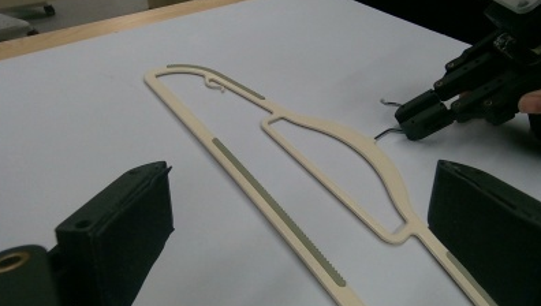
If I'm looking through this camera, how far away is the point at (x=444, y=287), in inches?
7.1

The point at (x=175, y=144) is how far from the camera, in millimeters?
250

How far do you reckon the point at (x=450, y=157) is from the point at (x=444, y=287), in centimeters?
12.8

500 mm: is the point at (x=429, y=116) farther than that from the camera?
No.

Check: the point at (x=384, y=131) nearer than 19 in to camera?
Yes.

